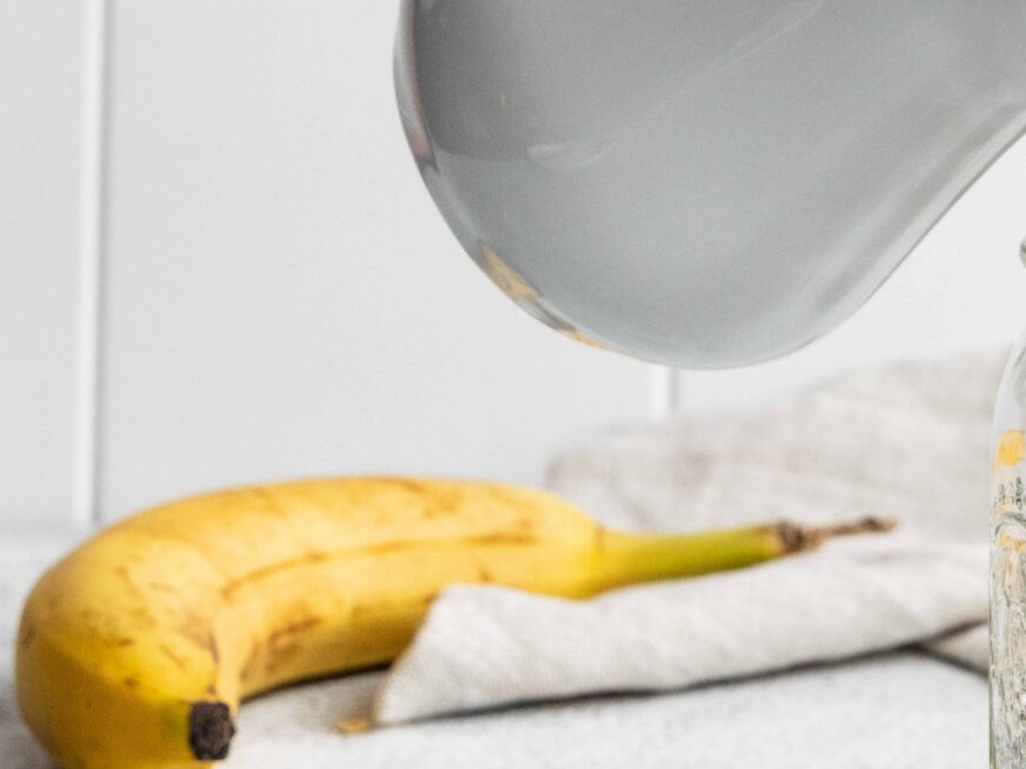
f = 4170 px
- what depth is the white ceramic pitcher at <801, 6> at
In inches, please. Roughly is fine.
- The white ceramic pitcher at <801, 6> is at a depth of 21 in.
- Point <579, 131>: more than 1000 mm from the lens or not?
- No
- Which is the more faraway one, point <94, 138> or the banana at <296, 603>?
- As for point <94, 138> and the banana at <296, 603>, the farther away is point <94, 138>.
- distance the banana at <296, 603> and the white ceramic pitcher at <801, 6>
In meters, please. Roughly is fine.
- From the banana at <296, 603> to the white ceramic pitcher at <801, 6> it is 0.25 m.
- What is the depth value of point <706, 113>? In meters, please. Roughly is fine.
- Looking through the camera, point <706, 113> is about 0.53 m away.
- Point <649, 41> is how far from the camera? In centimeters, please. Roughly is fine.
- Relative to the camera, point <649, 41> sits at a depth of 53 cm.
